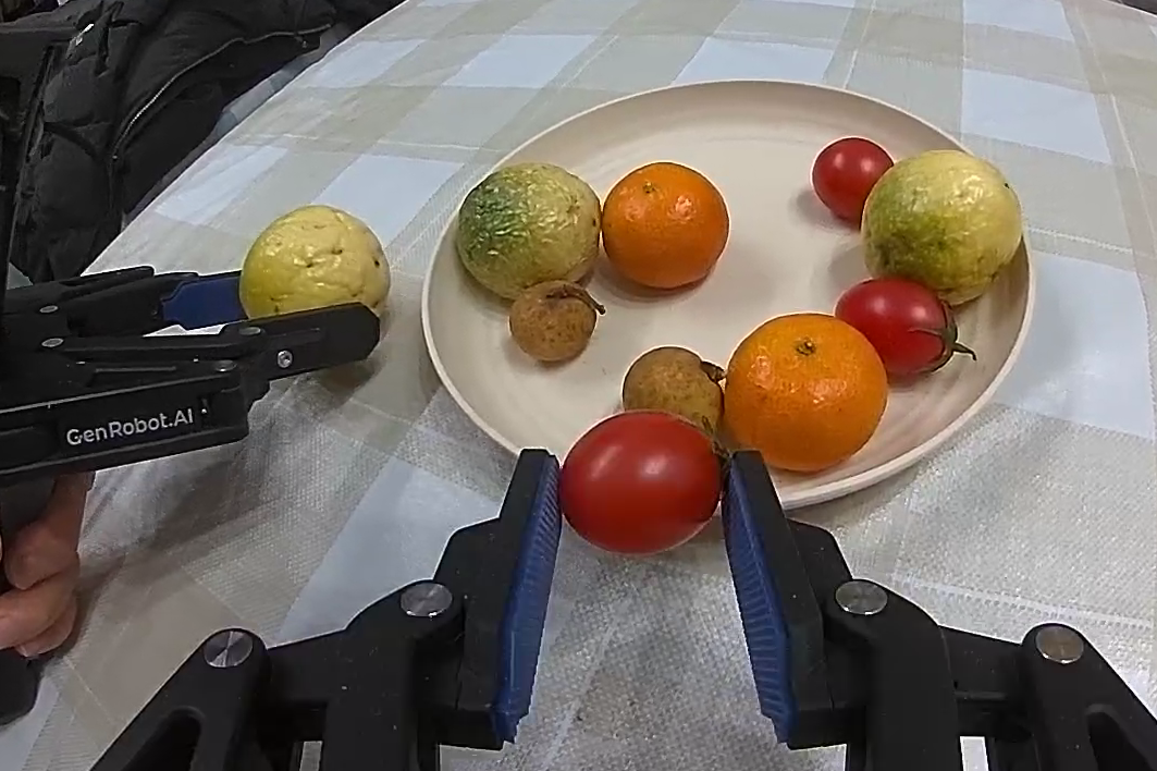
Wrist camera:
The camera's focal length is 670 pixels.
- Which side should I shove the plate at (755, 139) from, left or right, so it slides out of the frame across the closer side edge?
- left
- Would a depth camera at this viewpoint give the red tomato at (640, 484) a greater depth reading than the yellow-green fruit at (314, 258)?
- no
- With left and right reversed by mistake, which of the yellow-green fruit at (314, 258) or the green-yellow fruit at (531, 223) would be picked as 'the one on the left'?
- the green-yellow fruit
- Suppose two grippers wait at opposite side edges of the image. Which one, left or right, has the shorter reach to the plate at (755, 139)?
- right
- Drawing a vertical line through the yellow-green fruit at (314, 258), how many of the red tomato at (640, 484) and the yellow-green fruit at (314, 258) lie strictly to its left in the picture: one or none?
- none
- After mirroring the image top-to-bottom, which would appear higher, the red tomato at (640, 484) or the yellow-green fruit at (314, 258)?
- the red tomato
